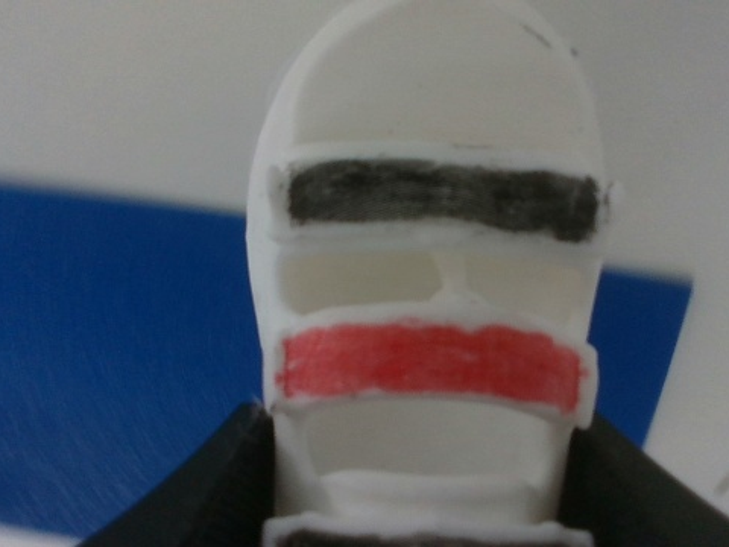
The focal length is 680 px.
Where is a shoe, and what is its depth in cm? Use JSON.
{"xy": [429, 242], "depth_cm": 8.7}
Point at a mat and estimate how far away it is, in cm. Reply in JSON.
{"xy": [55, 350], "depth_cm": 16.7}
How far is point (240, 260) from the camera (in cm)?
16.1
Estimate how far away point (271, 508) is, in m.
0.111
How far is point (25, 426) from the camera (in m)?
0.172
